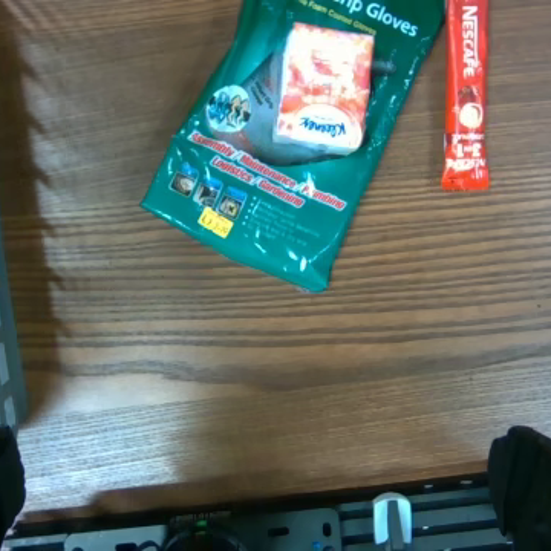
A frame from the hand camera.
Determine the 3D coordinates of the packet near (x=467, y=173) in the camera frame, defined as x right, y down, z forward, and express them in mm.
(142, -72, 343)

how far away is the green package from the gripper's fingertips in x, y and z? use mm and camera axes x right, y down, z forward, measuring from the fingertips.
(13, -122, 225)

